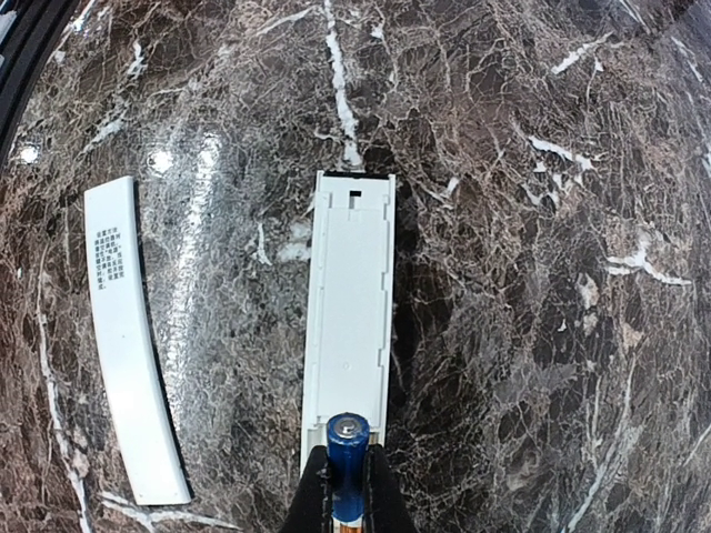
Input: Need depth of the spot at 237,217 from the camera.
Output: 15.7 centimeters
Input: Need depth of the spot at 336,267 from the camera.
Output: 13.1 centimeters
Input: Need depth of the spot at 293,258 from the camera.
Output: 15.4 centimeters
